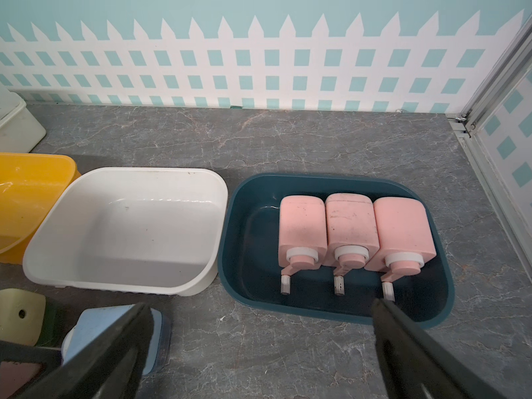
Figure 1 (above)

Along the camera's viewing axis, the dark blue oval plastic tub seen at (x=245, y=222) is 341 millimeters out.
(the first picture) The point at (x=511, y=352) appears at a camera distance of 254 millimeters.
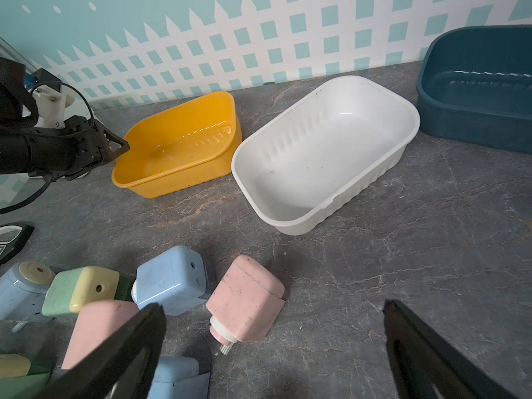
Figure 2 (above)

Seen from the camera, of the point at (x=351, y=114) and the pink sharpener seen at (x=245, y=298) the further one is the point at (x=351, y=114).
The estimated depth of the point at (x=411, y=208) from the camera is 289 millimeters.
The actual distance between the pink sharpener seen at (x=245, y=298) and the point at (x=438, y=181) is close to 286 millimeters.
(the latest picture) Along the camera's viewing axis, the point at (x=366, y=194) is 316 millimeters out.
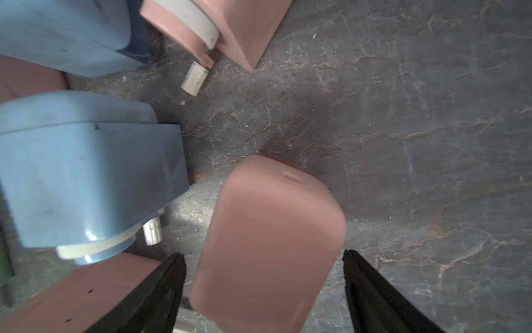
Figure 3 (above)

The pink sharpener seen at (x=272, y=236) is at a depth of 78 millimeters.
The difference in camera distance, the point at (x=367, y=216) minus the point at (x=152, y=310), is 71 millimeters.
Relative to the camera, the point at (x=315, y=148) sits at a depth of 142 millimeters.
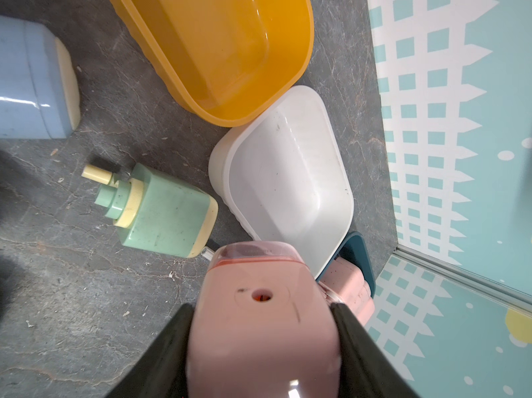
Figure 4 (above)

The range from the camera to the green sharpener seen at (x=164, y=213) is 164 millimeters.
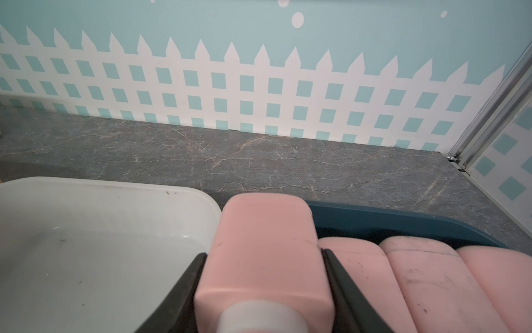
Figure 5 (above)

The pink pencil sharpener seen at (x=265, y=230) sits 88 millimeters from the camera.
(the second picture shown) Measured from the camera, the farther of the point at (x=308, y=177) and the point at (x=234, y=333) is the point at (x=308, y=177).
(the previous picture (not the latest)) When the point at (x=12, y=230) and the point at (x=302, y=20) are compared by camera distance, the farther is the point at (x=302, y=20).
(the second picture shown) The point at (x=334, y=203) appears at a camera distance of 270 millimeters.
